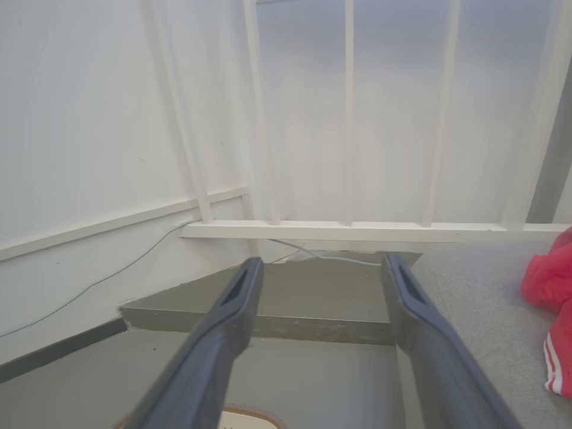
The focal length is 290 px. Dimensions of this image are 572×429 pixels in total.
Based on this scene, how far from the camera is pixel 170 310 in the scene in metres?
0.814

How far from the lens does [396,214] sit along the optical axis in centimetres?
97.0

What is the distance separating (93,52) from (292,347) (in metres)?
0.813

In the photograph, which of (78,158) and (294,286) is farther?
(294,286)

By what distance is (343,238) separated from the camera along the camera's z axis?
29.99 inches

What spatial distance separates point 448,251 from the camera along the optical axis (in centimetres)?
45.1

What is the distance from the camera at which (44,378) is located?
0.744 m

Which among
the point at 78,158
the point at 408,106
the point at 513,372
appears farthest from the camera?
the point at 408,106

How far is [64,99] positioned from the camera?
0.650m

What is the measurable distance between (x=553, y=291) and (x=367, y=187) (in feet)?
2.359

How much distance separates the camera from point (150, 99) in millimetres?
733

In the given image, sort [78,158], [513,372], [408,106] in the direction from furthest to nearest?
1. [408,106]
2. [78,158]
3. [513,372]

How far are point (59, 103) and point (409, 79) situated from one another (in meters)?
0.867

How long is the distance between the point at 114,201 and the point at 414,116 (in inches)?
33.80

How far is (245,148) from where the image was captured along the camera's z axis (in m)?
0.900

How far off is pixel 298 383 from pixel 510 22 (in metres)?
1.038

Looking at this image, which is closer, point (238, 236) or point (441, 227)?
point (441, 227)

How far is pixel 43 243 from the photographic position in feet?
2.282

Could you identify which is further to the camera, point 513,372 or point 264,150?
point 264,150

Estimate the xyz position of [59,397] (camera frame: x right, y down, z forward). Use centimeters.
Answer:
(-51.3, 41.5, 68.6)

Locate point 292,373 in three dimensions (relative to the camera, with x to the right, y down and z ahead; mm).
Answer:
(16, 365, 664)

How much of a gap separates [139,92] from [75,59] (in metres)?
0.130

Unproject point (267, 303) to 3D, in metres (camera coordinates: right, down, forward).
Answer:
(-0.050, 0.241, 0.793)
